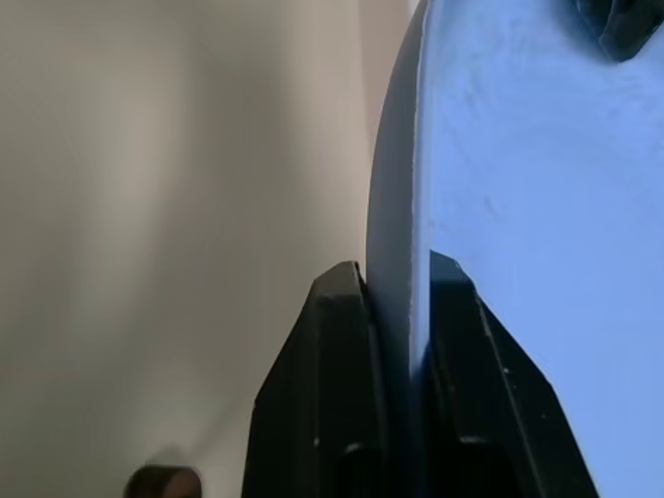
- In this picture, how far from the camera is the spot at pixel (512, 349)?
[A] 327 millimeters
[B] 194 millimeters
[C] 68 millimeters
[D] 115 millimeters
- C
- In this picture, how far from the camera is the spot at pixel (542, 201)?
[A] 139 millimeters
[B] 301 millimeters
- A
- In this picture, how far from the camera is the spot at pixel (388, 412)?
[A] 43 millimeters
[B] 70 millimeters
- B
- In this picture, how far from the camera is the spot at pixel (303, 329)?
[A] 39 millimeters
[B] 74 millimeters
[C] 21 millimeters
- B
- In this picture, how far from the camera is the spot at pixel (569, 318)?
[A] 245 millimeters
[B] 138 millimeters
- B
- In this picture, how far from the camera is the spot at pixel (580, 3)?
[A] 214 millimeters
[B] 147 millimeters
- B
